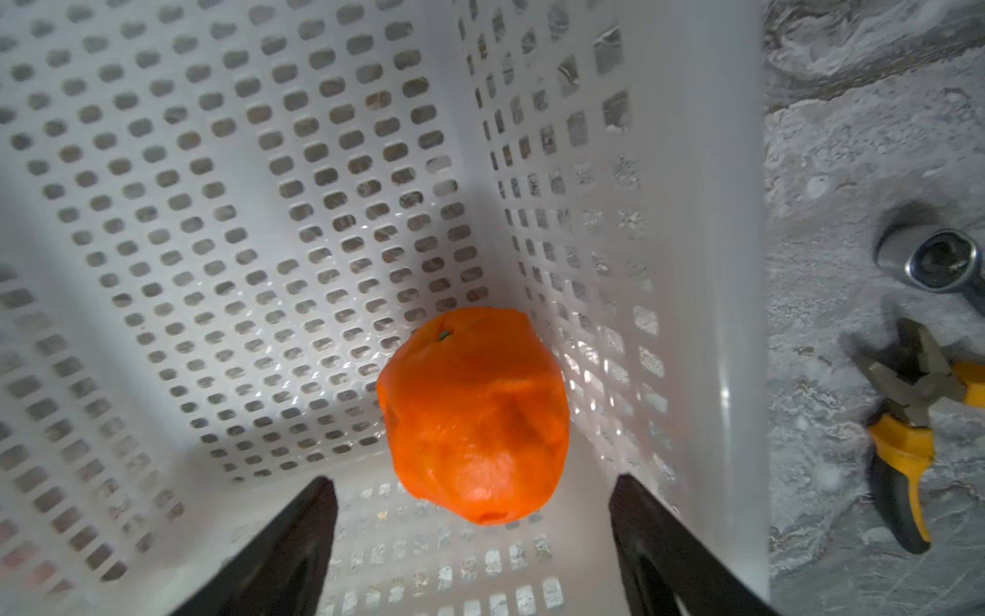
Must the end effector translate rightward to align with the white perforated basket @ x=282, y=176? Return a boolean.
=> False
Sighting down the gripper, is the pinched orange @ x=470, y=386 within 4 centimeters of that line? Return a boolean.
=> True
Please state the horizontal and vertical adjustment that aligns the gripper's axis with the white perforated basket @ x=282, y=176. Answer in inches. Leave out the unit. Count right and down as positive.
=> [-3.4, -2.6]
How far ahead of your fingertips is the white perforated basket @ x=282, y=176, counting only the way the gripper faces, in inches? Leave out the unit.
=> 3.8
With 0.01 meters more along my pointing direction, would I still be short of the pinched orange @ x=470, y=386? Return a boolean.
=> True
